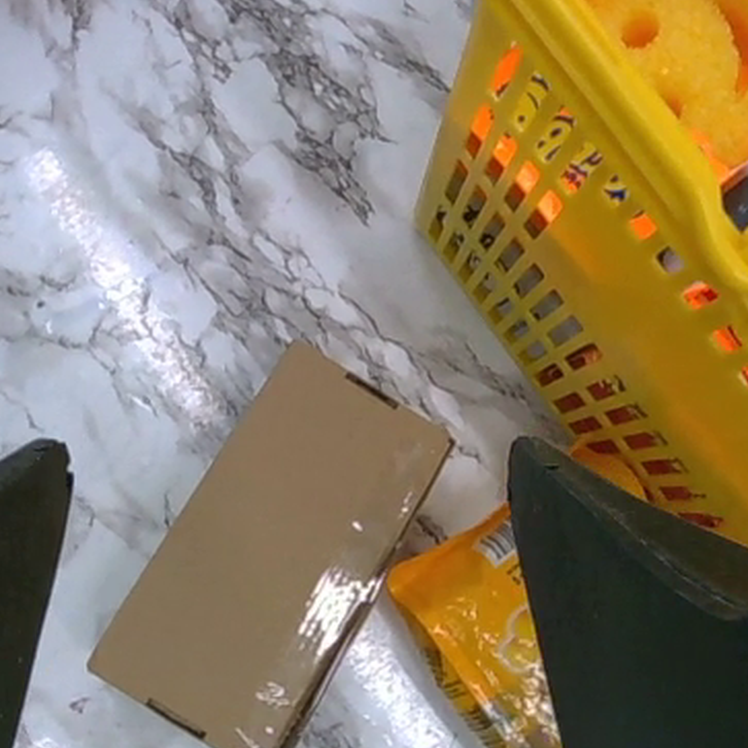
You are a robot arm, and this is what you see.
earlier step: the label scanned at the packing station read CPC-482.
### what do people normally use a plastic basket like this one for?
it's for holding, storing or carrying small things together.

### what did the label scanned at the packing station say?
it said CPC-482

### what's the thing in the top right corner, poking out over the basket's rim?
it's a yellow, spongy-looking thing with round holes in it.

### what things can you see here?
a brown cardboard box, a yellow plastic basket with stuff in it, an orange-yellow packet and the dark gripper fingers, on a marbled surface.

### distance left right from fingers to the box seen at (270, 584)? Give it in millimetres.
left by 15

